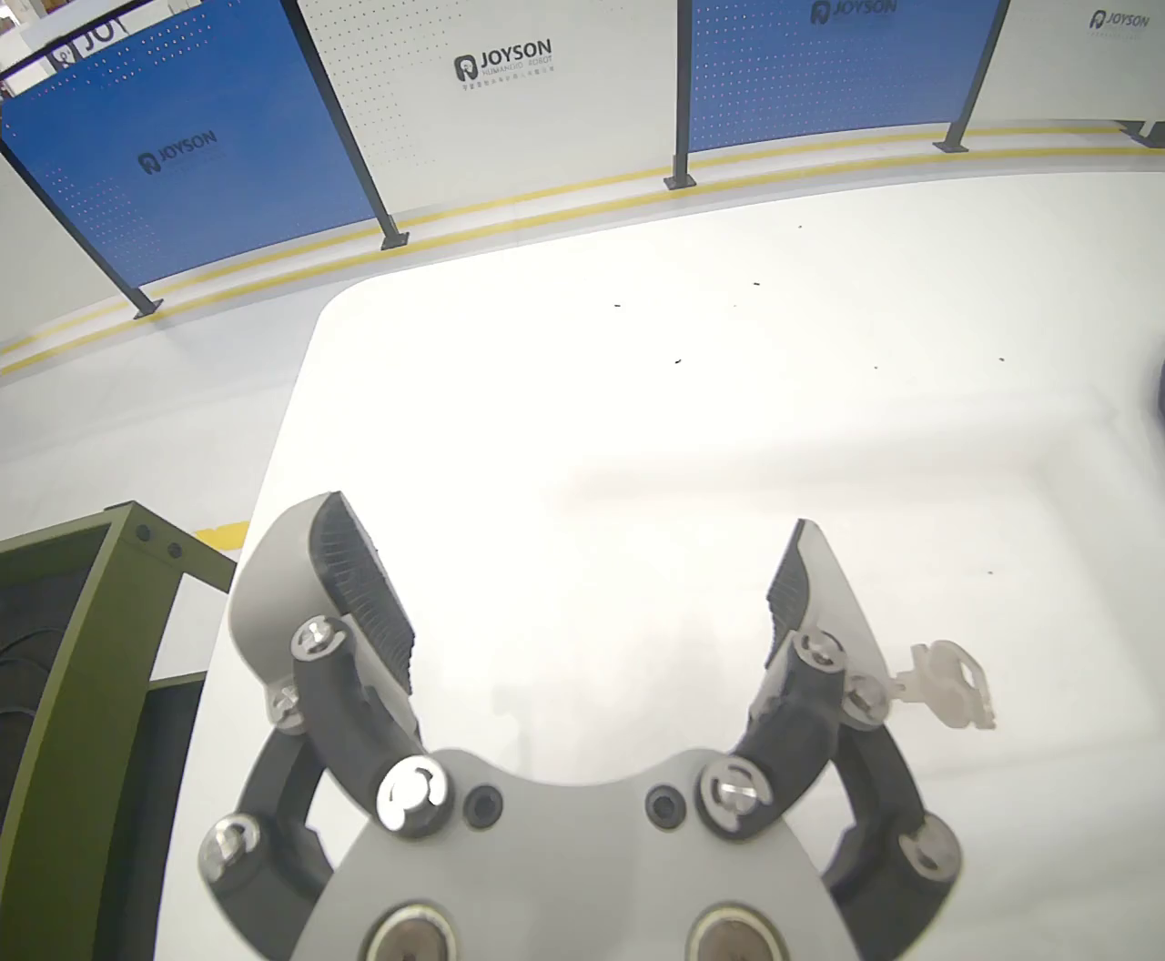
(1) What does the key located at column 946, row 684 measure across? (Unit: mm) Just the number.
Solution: 28
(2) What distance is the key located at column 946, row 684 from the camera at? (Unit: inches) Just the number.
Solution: 5.7
